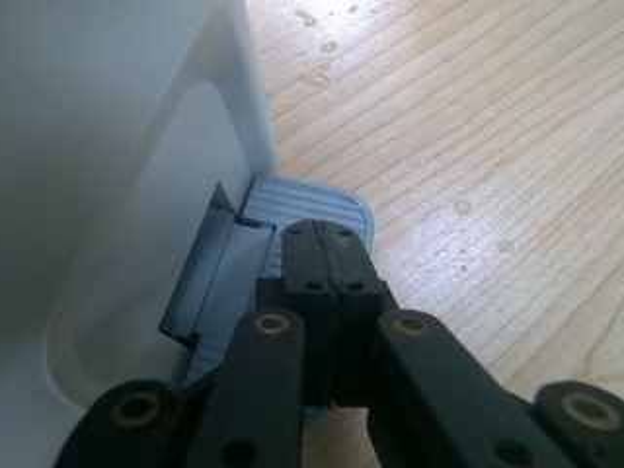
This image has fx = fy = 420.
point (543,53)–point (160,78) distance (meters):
0.15
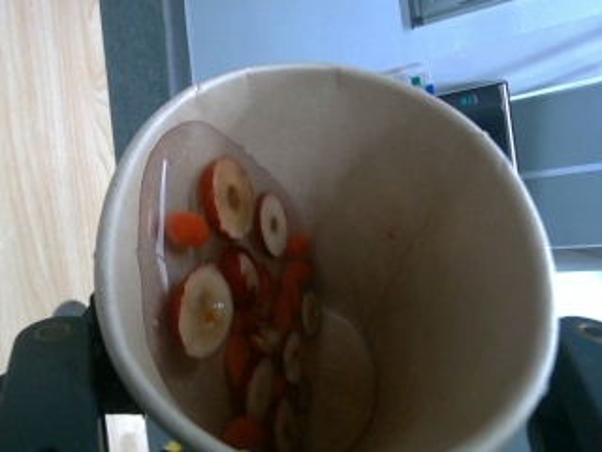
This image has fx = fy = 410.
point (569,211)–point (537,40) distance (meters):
0.87
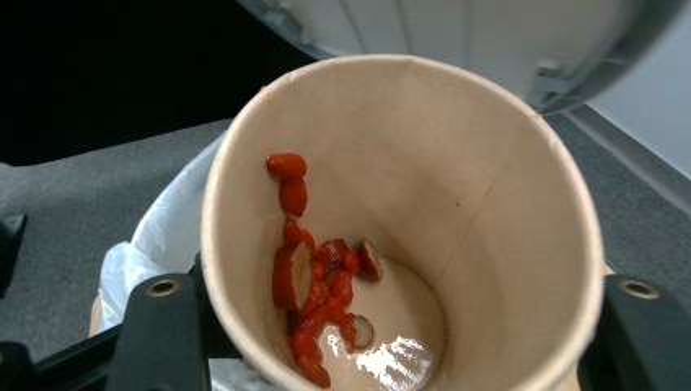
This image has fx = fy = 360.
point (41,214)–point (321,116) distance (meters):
1.59
